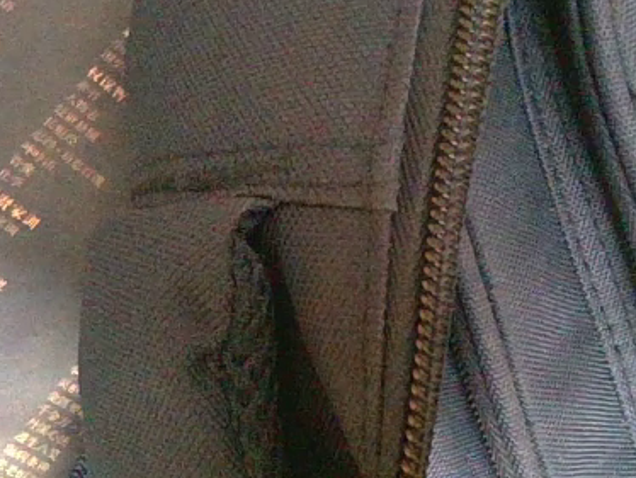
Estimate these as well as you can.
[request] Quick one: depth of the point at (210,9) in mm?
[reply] 98 millimeters
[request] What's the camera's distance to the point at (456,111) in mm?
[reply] 74 millimeters
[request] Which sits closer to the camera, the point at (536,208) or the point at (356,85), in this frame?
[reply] The point at (356,85)
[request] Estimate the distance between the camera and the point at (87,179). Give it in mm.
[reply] 137 millimeters
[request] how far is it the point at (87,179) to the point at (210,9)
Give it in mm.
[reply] 53 millimeters
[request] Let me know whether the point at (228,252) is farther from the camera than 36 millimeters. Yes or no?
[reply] Yes
